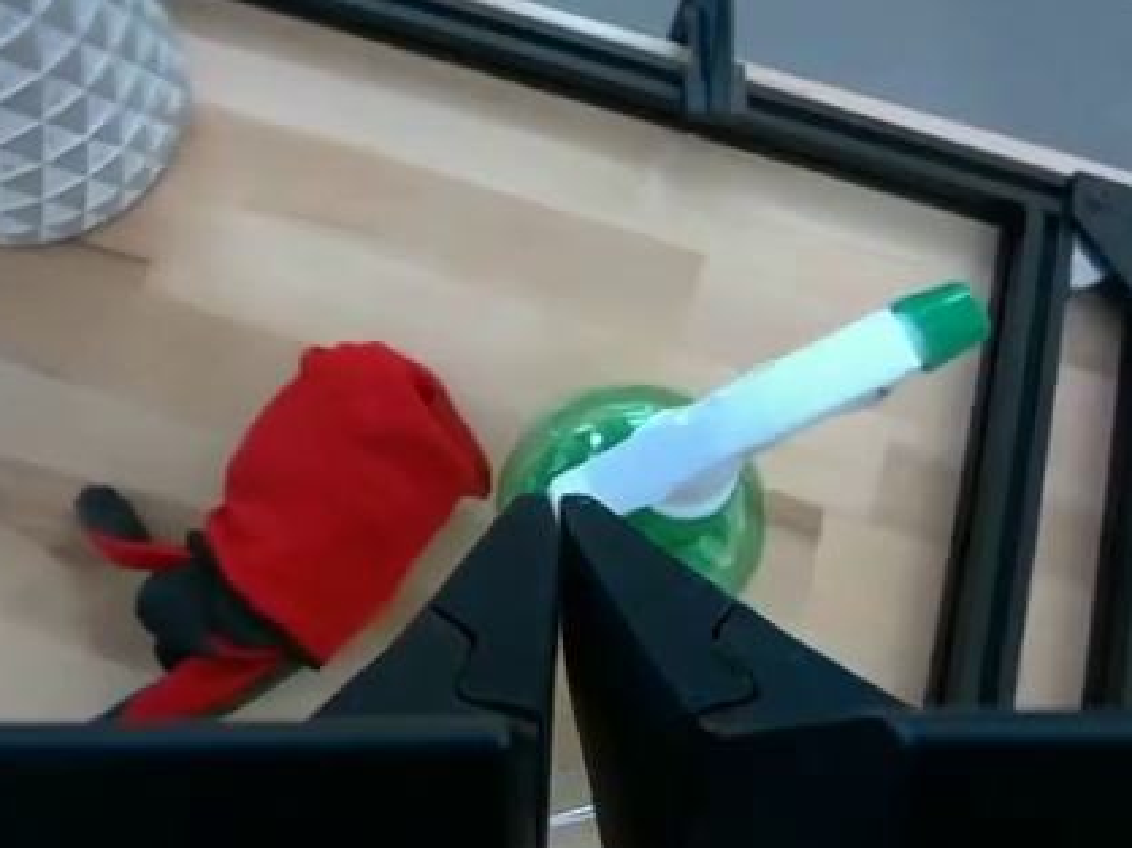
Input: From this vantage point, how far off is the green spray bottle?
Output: About 18.7 centimeters.
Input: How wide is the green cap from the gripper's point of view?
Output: About 1.4 centimeters.
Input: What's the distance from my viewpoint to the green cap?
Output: About 17.3 centimeters.
